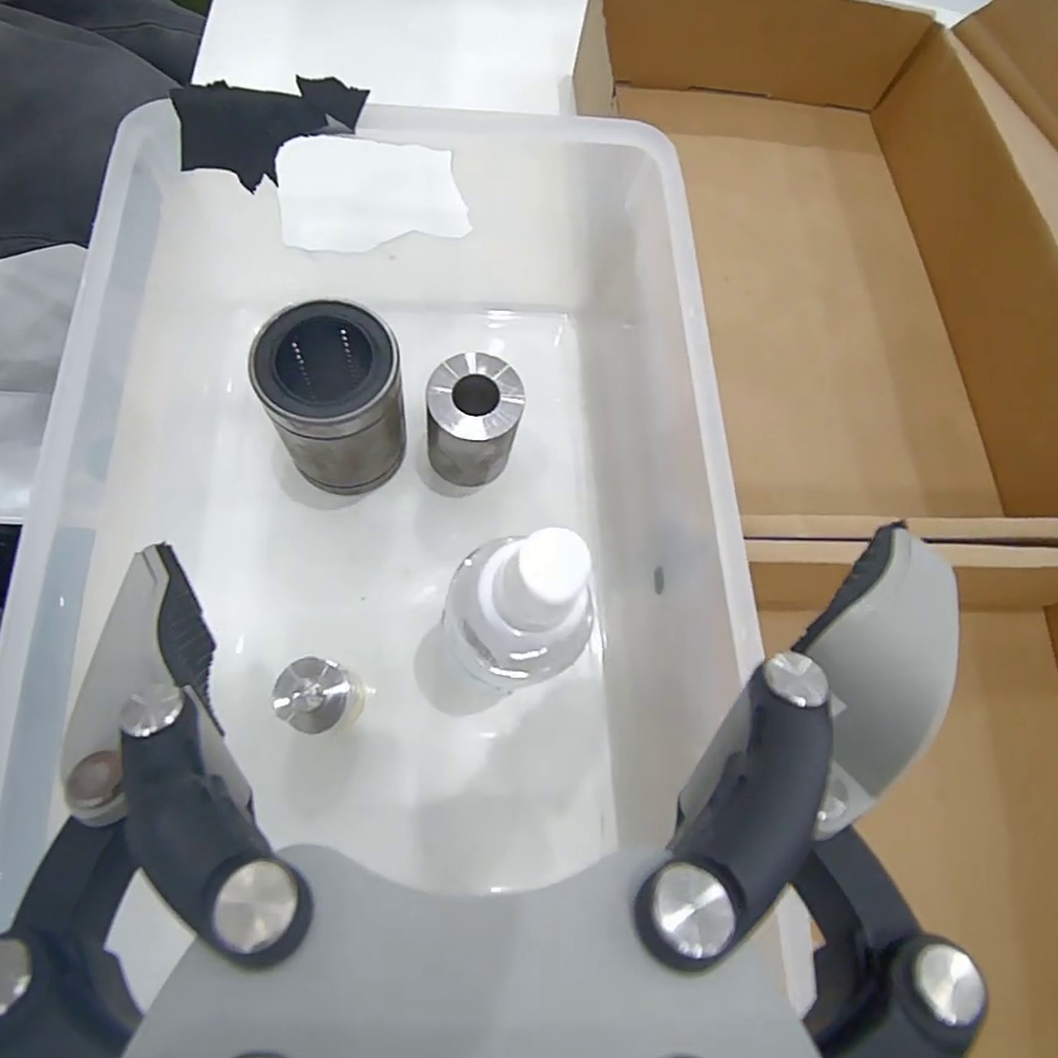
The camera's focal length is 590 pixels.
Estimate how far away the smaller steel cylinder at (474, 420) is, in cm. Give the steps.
Physical size ≈ 3.6 cm
Opposite edges: (427, 420), (521, 420)
Size in pixels = 521 − 427 = 94 px
Depth = focal length × physical size / size in pixels = 590 × 3.6 / 94 = 22.6 cm
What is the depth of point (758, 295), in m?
0.317
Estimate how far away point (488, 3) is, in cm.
38.1
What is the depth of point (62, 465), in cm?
15.4
